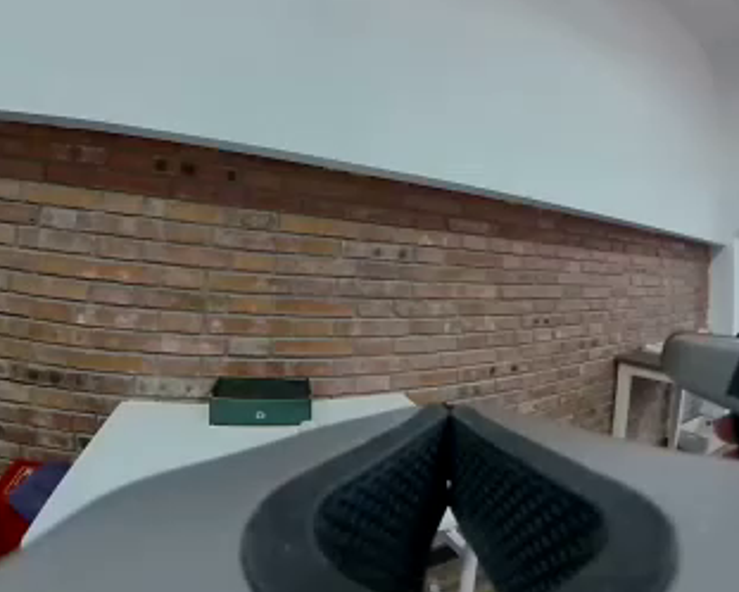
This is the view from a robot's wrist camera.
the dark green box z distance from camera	35.2 inches.
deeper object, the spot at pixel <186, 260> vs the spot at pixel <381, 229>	The spot at pixel <381, 229>.
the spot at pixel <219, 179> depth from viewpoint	38.1 inches.
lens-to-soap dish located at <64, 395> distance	Soap dish not found.
